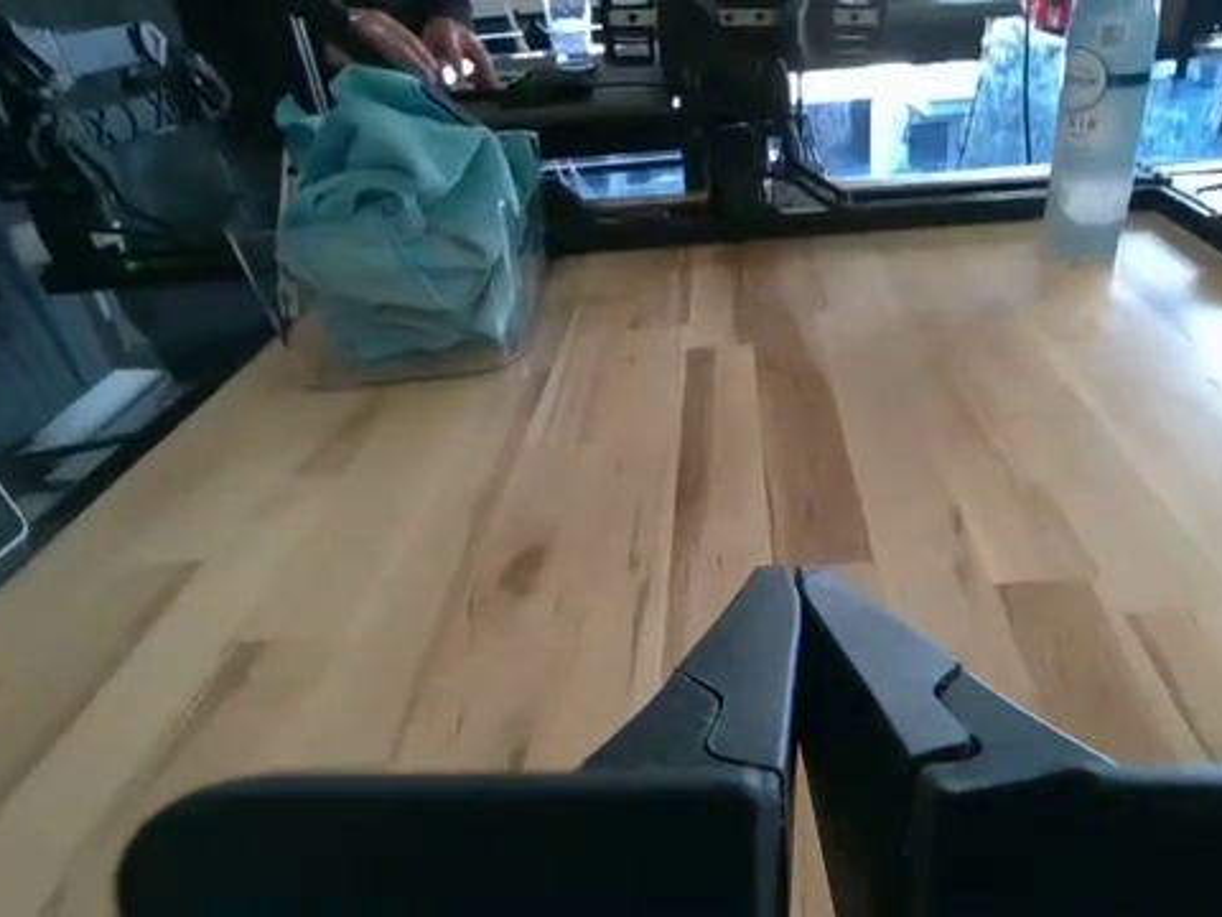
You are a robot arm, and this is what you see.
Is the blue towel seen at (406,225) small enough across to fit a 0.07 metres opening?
no
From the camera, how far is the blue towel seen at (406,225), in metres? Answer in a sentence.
That's 0.470 metres.
